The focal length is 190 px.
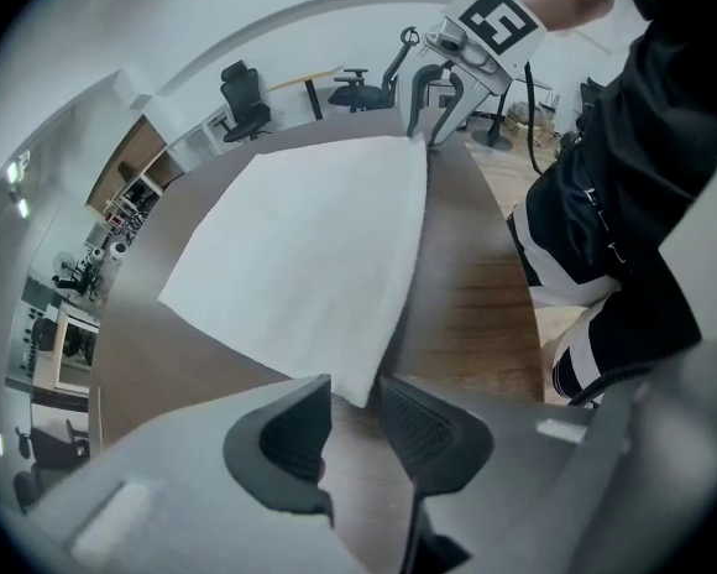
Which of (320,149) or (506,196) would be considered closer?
(320,149)

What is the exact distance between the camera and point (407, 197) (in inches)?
6.98

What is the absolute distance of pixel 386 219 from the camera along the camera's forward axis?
0.557 ft

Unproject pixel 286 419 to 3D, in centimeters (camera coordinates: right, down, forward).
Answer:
(-2.9, 5.4, 6.3)

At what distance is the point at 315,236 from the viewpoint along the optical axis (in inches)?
6.95

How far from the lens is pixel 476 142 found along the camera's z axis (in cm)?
137.6

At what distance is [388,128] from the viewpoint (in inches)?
9.87

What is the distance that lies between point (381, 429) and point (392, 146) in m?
0.313

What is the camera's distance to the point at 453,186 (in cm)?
17.5

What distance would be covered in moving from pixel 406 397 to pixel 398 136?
320mm

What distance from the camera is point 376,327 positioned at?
0.436 feet

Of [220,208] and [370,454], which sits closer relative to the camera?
[370,454]

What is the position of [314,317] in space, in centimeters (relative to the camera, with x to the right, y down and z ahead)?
(-3.5, 2.4, 14.4)

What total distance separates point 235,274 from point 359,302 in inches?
5.48

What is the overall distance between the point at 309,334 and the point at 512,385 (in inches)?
5.97

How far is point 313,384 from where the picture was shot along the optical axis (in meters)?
0.091

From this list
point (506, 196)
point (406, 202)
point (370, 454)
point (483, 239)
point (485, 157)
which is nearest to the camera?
point (370, 454)

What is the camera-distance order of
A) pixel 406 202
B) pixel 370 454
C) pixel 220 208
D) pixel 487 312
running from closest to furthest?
pixel 370 454
pixel 487 312
pixel 406 202
pixel 220 208

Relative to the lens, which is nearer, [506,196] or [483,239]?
[483,239]

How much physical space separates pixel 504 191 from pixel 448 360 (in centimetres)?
160.7

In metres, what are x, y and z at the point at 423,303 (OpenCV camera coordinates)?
(0.048, 0.012, 0.134)

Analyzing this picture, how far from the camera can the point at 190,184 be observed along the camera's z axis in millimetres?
329
